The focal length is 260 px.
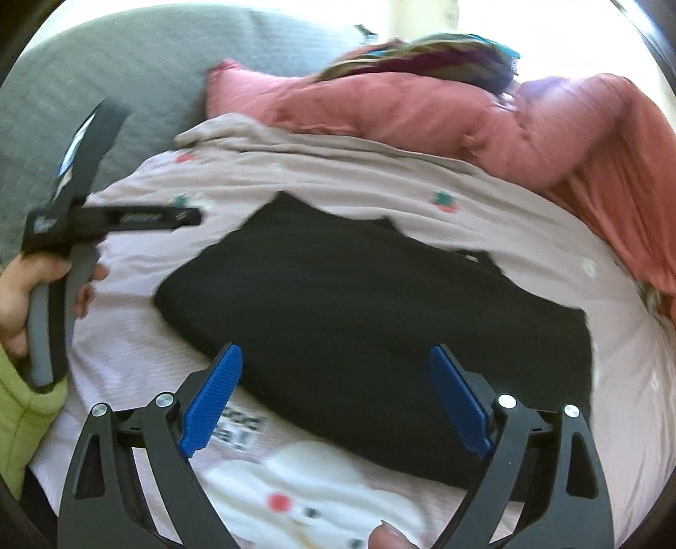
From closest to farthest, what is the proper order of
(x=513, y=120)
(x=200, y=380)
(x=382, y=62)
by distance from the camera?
1. (x=200, y=380)
2. (x=513, y=120)
3. (x=382, y=62)

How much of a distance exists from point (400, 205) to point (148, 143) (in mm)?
699

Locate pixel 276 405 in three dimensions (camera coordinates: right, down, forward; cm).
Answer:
(-3.9, 8.3, 15.2)

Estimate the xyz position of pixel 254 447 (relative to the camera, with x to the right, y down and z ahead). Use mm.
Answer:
(-51, 106, 132)

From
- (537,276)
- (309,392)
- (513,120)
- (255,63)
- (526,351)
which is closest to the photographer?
(309,392)

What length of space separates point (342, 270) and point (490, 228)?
0.24 m

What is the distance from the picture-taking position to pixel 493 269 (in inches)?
10.16

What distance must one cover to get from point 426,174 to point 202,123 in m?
0.57

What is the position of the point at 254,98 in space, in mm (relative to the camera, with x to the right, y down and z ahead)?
(-229, -509, 582)

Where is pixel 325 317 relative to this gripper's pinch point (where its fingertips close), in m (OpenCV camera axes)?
(-0.009, -0.008, 0.058)

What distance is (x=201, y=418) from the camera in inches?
2.73

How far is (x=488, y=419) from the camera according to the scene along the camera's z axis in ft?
0.20

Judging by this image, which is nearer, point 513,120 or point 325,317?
point 325,317

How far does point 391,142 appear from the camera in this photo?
1.481ft

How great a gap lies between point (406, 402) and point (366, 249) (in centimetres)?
16.5

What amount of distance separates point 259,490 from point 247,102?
0.80 meters

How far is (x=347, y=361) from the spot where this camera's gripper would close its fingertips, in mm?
40

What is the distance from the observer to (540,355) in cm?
17.8

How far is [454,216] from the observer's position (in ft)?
1.10

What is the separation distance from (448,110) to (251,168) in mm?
394

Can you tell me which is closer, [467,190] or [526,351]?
[526,351]

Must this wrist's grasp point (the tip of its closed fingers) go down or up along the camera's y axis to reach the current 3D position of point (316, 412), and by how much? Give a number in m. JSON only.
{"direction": "down", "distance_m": 0.049}

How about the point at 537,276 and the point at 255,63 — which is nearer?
the point at 537,276

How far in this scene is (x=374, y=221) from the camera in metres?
0.31

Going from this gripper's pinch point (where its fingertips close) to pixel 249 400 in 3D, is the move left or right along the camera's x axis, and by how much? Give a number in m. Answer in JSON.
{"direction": "left", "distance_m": 0.059}

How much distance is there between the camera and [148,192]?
38.2 cm

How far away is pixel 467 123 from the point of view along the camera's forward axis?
37.8cm
